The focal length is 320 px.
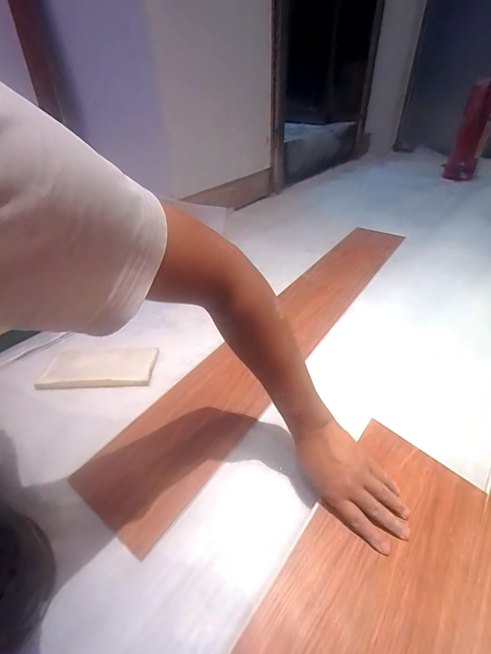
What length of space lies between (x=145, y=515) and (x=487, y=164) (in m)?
1.892

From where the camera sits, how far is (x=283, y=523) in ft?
1.471

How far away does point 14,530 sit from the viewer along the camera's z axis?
416 millimetres

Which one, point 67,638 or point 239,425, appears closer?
point 67,638

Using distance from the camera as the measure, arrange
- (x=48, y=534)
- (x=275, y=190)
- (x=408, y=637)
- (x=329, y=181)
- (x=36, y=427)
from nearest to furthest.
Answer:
(x=408, y=637), (x=48, y=534), (x=36, y=427), (x=275, y=190), (x=329, y=181)

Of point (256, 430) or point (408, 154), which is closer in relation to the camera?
point (256, 430)

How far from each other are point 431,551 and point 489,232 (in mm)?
954

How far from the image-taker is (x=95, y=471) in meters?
0.518

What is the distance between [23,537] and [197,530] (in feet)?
0.741

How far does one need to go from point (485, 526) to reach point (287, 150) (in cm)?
163.9

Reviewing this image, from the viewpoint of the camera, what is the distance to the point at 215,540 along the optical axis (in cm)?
43.8

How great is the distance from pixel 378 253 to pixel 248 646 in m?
0.982

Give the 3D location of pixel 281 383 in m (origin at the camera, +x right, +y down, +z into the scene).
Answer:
(0.046, 0.072, 0.403)

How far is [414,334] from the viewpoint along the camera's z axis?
2.588 feet

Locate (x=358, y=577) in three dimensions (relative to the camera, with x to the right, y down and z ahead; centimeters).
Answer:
(13.5, 30.0, 38.0)

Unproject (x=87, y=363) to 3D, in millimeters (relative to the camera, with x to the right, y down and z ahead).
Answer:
(-334, 78, 670)

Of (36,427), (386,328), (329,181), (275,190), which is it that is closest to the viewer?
(36,427)

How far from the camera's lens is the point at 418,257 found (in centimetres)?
92.9

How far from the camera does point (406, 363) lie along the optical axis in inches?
30.81

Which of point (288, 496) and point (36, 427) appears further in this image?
point (36, 427)

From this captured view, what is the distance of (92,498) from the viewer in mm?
484

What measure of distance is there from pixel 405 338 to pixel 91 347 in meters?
0.758

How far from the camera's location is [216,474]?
0.499m
